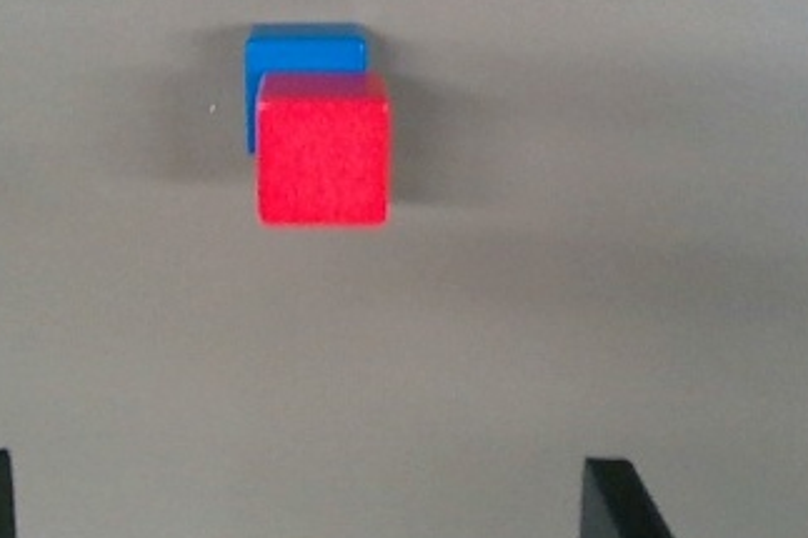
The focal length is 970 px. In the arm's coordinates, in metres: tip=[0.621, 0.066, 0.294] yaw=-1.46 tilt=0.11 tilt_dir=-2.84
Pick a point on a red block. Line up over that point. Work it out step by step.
Red block: at (323, 126)
Spot straight below the gripper: (324, 179)
Offset right in the image ≈ 0.000 m
Offset up in the image ≈ 0.020 m
Image right, in the arm's axes = (cos(yaw), sin(yaw)) = (cos(-1.46), sin(-1.46)) = (0.111, -0.994)
Image up, in the arm's axes = (-sin(yaw), cos(yaw)) = (0.994, 0.111)
Move = offset right × image right + offset up × image up = 0.000 × (0.111, -0.994) + 0.020 × (0.994, 0.111) = (0.020, 0.002) m
Goal = tip + move = (0.621, 0.066) + (0.020, 0.002) = (0.641, 0.068) m
Length of the move = √(0.020² + 0.002²) = 0.02010 m
Already lined up (within 0.02 m)? 0.02010 ≥ 0.02, so no
